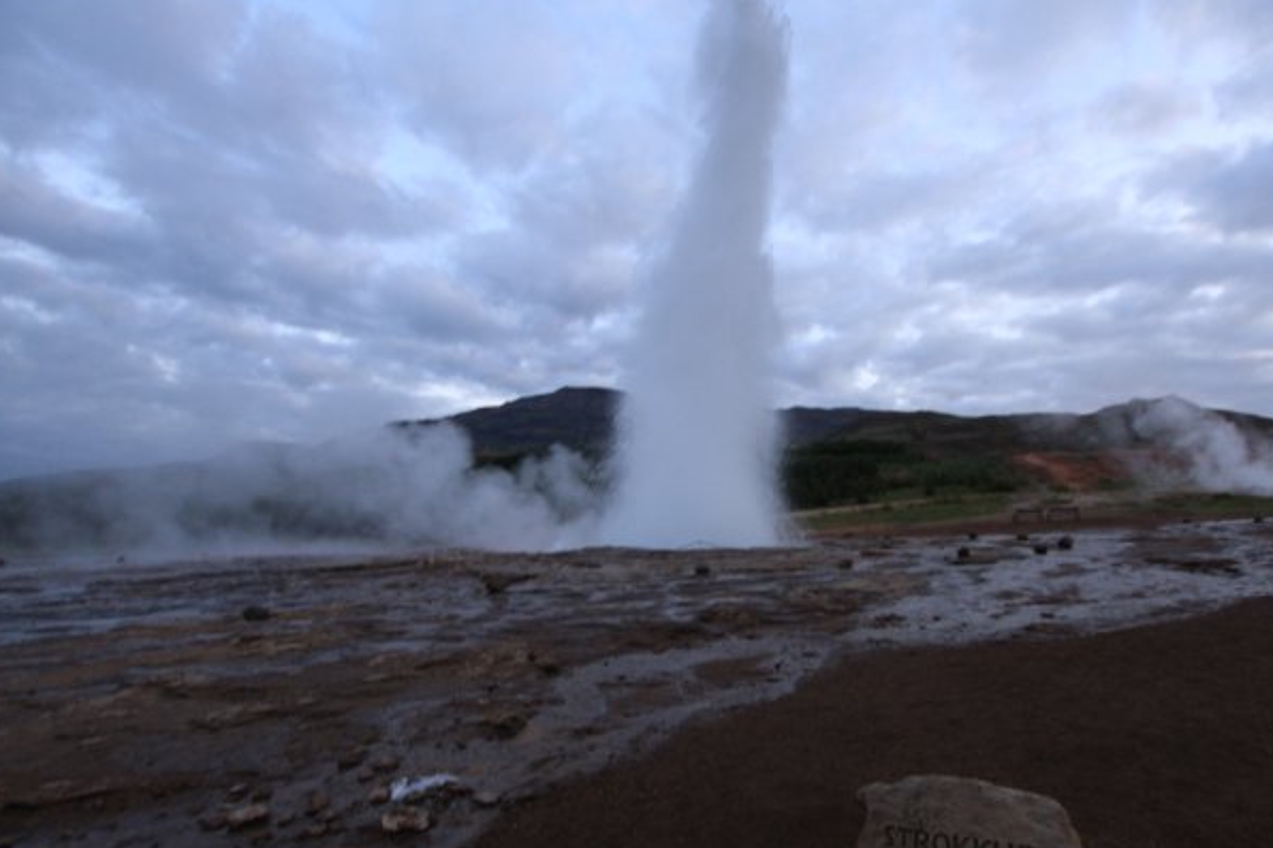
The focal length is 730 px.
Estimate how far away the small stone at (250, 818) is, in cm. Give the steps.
Edge pixels: (225, 822), (269, 809)
Actual span: about 30.1 cm
Span in pixels = sqrt((269 - 225)^2 + (822 - 809)^2) = 46 px
Distance = focal length * actual span / span in pixels = 730 * 30.1 / 46 = 477.7 cm
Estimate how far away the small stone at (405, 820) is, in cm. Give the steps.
Edge pixels: (379, 822), (431, 817)
Actual span: about 32.1 cm
Span in pixels = sqrt((431 - 379)^2 + (822 - 817)^2) = 52 px
Distance = focal length * actual span / span in pixels = 730 * 32.1 / 52 = 450.6 cm
